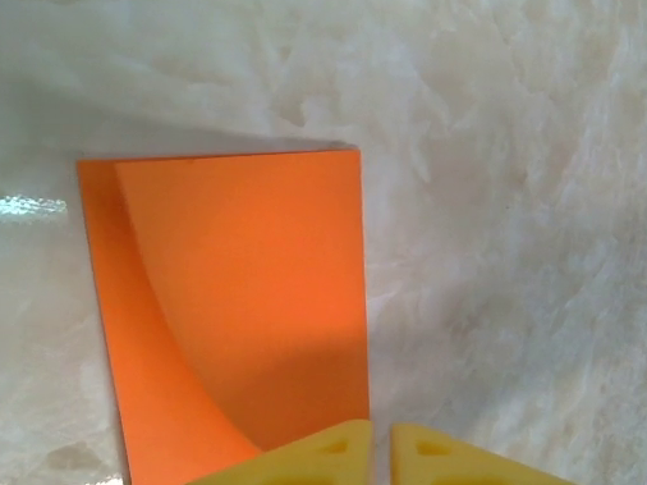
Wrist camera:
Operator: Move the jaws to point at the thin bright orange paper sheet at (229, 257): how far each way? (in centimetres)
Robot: Translate 4.7 centimetres left and 0.5 centimetres up.
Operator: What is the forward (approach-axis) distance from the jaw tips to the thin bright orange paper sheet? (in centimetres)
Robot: That'd be 6.9 centimetres.
